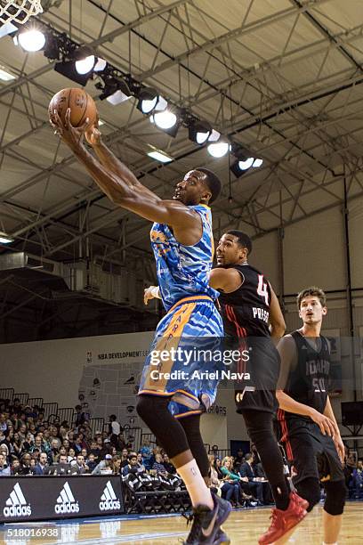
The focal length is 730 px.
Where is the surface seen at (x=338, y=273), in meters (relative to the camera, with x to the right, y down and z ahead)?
(5.49, 0.05, 25.66)

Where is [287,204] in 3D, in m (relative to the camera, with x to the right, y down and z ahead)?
(3.86, -2.47, 26.67)

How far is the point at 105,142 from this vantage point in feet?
60.9

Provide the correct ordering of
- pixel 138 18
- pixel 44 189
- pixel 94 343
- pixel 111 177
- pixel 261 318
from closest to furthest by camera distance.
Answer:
pixel 111 177
pixel 261 318
pixel 138 18
pixel 44 189
pixel 94 343

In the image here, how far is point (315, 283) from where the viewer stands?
25906mm

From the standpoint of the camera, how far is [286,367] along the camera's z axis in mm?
4582

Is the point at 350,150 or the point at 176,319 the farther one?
the point at 350,150

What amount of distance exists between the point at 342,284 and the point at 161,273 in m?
22.5

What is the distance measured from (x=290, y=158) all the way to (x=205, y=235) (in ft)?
63.0

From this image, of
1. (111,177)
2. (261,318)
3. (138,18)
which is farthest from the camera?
(138,18)

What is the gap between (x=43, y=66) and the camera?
15.5 metres

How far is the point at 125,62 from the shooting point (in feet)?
54.5

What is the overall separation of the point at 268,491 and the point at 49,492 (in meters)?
8.70

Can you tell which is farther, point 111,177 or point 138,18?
point 138,18

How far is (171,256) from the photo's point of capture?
380cm

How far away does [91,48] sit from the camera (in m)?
14.1

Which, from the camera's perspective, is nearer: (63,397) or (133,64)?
(133,64)

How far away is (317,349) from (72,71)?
32.4 ft

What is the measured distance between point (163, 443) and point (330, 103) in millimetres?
18992

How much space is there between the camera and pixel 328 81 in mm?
19312

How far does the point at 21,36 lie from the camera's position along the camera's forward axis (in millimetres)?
12352

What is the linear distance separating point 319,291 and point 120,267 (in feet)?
67.8

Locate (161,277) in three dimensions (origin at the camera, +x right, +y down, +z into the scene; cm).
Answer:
(-10, 3, 384)
